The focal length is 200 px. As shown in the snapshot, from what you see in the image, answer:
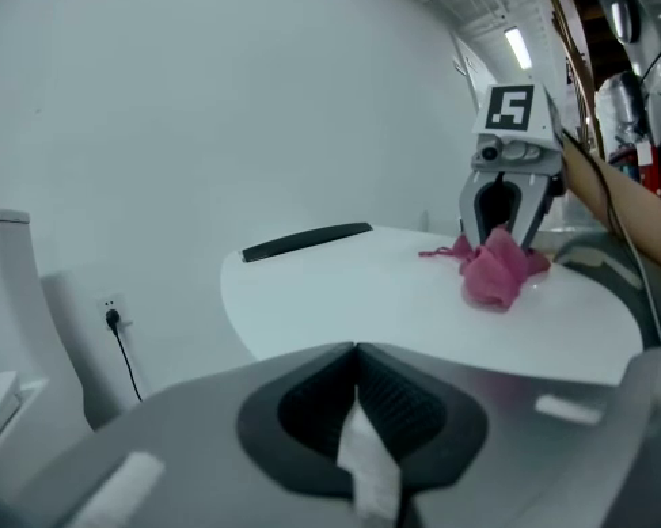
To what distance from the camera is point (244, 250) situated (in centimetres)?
37.8

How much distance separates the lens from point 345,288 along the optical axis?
0.716 ft

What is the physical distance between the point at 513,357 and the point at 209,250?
0.639m

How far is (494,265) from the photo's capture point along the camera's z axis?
12.7 centimetres

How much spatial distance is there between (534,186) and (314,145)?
0.675m

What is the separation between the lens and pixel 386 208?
0.848m

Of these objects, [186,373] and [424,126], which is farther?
[424,126]

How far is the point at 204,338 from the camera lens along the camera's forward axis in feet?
1.801

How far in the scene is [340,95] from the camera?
0.675 meters

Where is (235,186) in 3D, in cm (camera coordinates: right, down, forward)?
(-28.2, -22.0, 54.9)

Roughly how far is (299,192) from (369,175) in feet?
1.077

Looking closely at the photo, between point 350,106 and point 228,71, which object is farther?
point 350,106

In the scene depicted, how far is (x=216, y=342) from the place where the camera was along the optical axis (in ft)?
1.861

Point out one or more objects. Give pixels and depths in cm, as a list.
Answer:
- cloth (494, 269): 12.6 cm

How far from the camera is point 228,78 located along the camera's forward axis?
1.553 feet

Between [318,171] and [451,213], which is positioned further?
[451,213]

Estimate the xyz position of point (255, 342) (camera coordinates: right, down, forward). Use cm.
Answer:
(-6.0, 6.4, 15.8)

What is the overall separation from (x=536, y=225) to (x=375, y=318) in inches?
6.99
